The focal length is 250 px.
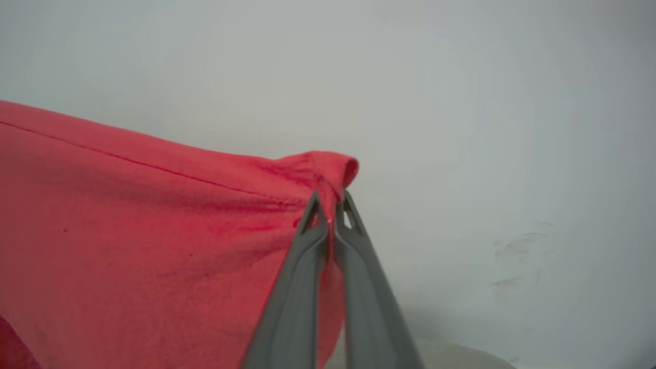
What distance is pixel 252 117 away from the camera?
396 millimetres

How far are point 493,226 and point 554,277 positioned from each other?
0.198 metres

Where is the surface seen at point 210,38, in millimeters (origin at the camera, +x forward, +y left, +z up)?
(355, 167, 205)

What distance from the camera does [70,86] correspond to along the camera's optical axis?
0.393m

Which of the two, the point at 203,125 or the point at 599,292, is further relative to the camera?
the point at 599,292

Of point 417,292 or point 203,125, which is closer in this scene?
point 203,125

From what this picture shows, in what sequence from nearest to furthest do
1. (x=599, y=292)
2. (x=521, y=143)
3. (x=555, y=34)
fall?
(x=555, y=34), (x=521, y=143), (x=599, y=292)

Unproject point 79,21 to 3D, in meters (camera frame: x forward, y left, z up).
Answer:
(0.353, 0.373, 0.239)

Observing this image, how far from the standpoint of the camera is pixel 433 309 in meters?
0.552

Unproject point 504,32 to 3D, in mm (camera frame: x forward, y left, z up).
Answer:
(325, -237, 199)

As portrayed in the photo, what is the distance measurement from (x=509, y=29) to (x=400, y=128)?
7.43 inches

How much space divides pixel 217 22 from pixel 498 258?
62.5 centimetres

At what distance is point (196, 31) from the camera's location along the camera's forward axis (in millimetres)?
352

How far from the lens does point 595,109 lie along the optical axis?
35.0cm

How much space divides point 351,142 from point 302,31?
173mm

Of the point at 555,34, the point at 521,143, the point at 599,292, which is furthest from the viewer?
the point at 599,292

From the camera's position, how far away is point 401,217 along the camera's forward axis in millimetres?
455

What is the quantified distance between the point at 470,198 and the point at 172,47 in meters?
0.529

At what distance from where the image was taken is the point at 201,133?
1.351 feet

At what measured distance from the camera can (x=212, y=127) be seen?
16.02 inches

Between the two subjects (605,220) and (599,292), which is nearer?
(605,220)

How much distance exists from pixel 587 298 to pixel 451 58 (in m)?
0.596

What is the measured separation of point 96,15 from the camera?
0.348m
